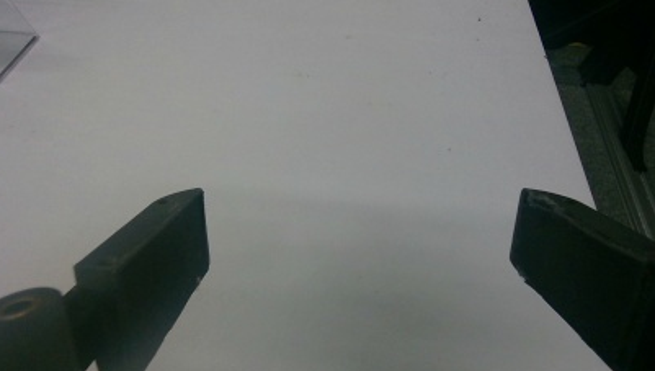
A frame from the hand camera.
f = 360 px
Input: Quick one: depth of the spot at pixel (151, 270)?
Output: roughly 0.07 m
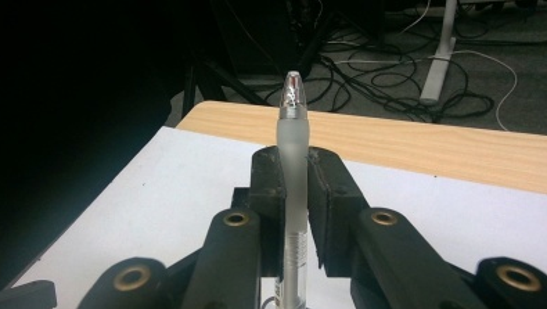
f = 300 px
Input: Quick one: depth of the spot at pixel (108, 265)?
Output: roughly 0.33 m
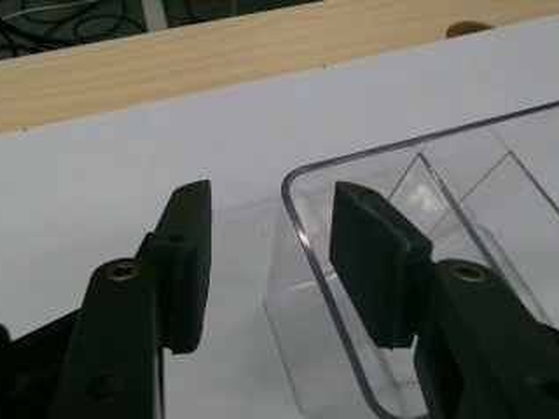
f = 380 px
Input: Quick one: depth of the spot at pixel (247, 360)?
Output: roughly 0.17 m
